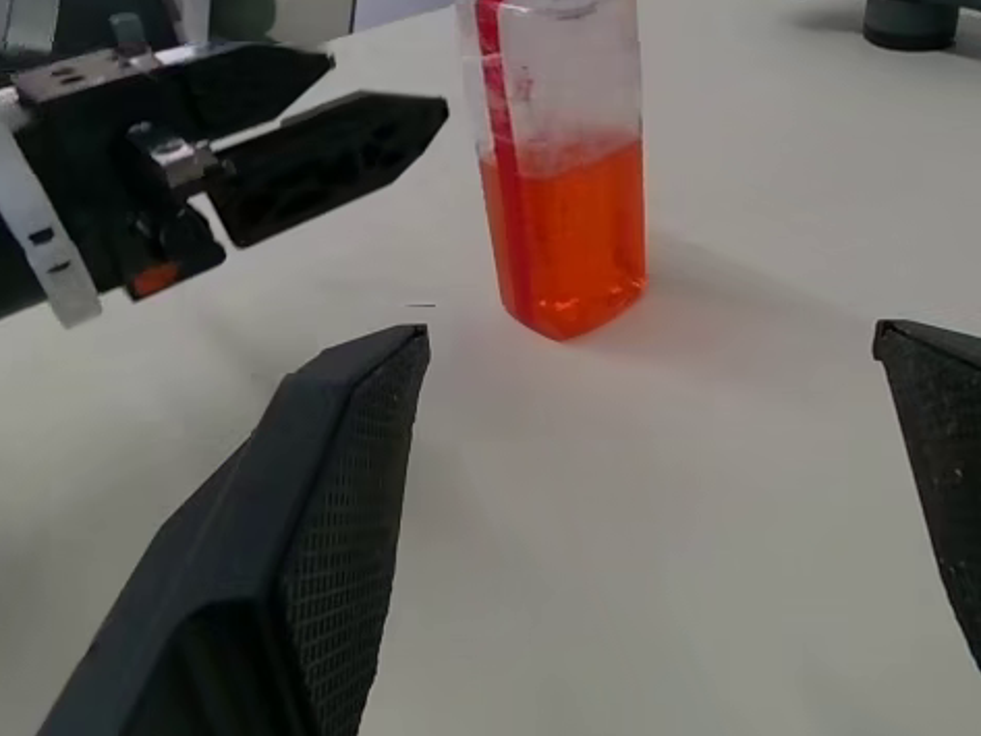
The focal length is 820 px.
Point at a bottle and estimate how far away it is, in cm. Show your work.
Pixel: (552, 77)
Edge pixels: (475, 118), (640, 104)
Size in the image = √((640 − 475)² + (118 − 104)²) = 166 px
True size ≈ 6.1 cm
Depth = focal length × true size / size in the image = 820 × 6.1 / 166 = 30.1 cm
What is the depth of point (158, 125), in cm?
22.2
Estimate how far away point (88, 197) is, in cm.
21.4
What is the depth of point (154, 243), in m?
0.224
